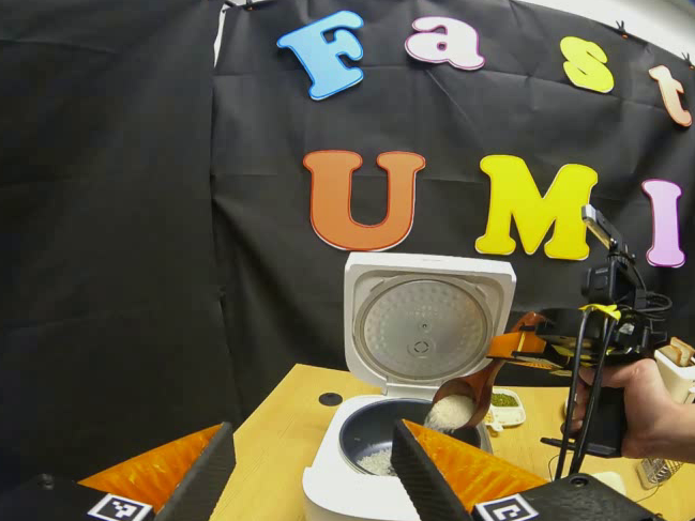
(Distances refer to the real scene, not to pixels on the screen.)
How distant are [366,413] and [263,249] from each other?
1.827 ft

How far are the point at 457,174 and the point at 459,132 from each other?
0.128 m

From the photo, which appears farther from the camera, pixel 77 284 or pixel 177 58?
pixel 177 58

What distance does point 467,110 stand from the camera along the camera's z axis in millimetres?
761

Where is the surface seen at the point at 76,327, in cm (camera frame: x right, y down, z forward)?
(-51.4, 13.7, 48.8)

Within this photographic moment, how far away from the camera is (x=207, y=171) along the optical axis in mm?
797

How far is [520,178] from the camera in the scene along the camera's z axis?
766 mm

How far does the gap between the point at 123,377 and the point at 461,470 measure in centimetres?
74.7

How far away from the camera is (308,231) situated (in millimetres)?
867

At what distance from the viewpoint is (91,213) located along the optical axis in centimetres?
51.4

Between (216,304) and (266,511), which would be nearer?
(266,511)

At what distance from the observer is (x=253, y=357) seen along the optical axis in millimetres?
940

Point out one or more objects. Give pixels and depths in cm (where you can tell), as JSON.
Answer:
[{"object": "little rice", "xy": [375, 458], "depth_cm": 43.4}, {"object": "wooden spoon", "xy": [464, 401]}, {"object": "white rice cooker", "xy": [350, 512]}]

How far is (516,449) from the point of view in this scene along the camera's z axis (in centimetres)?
47.6

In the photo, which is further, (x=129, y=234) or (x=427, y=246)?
(x=427, y=246)

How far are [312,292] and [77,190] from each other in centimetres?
62.5

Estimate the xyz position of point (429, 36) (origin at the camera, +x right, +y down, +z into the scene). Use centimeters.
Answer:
(23.6, -70.1, 72.8)

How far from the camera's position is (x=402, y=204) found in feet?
2.776
